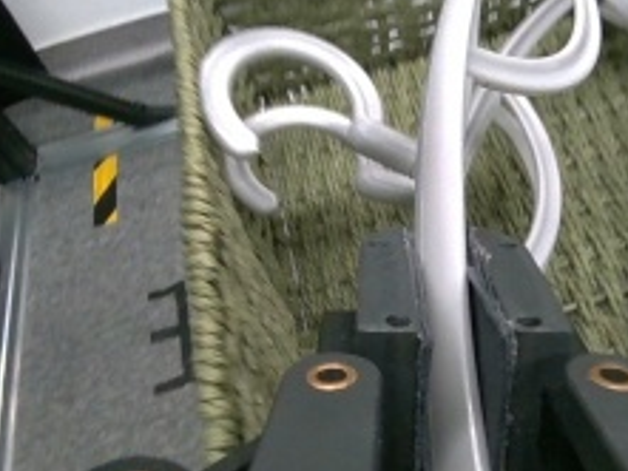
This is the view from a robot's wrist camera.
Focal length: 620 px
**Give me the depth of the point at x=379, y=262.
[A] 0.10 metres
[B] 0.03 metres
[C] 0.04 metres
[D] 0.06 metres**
A

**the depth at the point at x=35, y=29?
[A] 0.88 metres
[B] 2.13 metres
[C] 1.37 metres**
C

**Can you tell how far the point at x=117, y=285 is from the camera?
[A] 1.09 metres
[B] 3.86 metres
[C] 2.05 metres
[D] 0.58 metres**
A

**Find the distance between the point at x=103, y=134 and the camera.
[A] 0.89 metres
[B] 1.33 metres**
B

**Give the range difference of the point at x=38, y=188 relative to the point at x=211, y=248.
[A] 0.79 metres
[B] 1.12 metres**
B

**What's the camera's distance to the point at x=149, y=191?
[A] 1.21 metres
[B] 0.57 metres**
A

